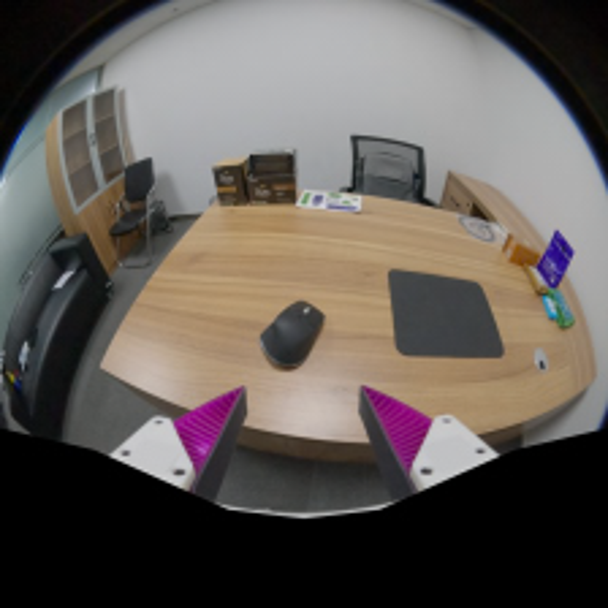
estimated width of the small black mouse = 6.0 cm
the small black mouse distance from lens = 33.6 cm
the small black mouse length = 10.7 cm
